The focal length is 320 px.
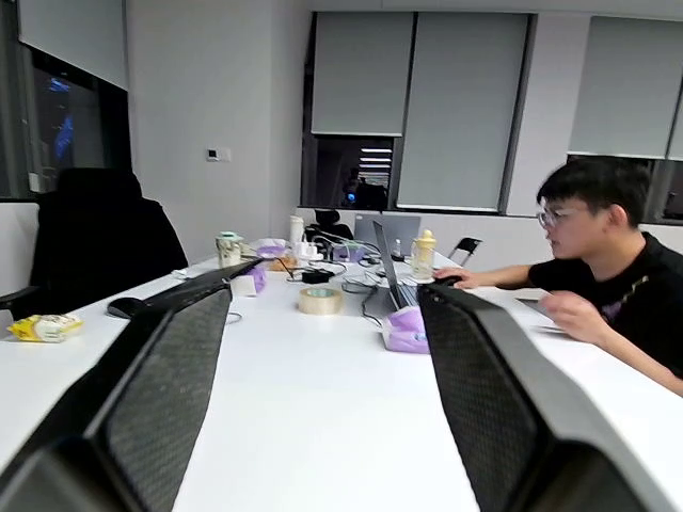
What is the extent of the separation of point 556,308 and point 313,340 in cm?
53.4

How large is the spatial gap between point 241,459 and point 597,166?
877mm

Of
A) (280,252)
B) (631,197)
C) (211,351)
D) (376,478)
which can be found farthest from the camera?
(280,252)

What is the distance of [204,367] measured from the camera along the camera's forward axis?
8.2cm

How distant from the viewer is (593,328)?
2.177ft

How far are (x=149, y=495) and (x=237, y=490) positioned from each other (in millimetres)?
302

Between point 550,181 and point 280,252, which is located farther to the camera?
point 280,252

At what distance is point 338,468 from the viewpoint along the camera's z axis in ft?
1.105

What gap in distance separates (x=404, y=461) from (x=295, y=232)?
4.674 feet

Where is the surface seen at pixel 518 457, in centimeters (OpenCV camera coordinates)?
(3.2, 3.1, 5.5)

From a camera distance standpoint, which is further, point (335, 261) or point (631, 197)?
point (335, 261)

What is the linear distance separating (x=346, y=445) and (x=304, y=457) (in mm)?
50

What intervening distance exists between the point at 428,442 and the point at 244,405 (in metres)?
0.236

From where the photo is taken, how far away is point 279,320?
2.425 feet

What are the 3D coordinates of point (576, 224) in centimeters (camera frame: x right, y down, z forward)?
(54.5, -11.2, 72.1)

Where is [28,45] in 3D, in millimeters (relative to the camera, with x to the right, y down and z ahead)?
(-1418, -1076, 1458)

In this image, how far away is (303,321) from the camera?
746mm

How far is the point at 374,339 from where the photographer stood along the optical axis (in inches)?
26.03

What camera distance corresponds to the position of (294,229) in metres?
1.687

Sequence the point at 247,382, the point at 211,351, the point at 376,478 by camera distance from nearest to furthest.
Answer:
the point at 211,351 < the point at 376,478 < the point at 247,382

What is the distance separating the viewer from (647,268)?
2.350 ft

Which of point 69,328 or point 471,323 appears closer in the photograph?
point 471,323

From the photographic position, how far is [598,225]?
0.709 metres
